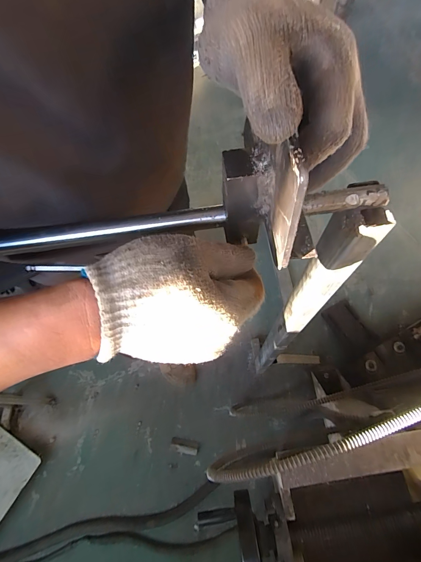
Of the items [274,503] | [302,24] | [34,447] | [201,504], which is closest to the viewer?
[302,24]

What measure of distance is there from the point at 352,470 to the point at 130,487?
33.48 inches

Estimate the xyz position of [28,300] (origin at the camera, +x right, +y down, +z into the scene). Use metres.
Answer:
(-0.110, 0.012, 0.182)

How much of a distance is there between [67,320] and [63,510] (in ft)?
4.06

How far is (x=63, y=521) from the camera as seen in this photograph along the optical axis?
103.6cm

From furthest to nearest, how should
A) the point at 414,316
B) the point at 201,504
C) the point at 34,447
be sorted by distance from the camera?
the point at 414,316 → the point at 34,447 → the point at 201,504

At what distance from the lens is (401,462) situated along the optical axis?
0.54 m

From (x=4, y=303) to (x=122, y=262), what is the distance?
74 millimetres

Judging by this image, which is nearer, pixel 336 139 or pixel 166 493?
pixel 336 139

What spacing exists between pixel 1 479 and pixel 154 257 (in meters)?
1.29

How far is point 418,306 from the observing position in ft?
4.16

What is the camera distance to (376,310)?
1.27 meters

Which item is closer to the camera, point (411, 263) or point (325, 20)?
point (325, 20)

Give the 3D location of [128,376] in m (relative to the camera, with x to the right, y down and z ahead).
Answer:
(-0.326, 0.384, 1.205)

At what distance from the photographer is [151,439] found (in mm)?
1116

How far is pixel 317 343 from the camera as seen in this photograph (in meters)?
1.21

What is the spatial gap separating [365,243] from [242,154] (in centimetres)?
15.2

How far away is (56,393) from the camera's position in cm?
121.1

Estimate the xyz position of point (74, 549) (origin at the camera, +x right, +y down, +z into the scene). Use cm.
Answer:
(-45.1, 89.2, 100.0)

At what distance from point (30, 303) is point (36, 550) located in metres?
1.30

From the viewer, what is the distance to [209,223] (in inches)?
10.35

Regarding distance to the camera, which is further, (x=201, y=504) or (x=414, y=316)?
(x=414, y=316)

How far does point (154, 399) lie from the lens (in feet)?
3.85
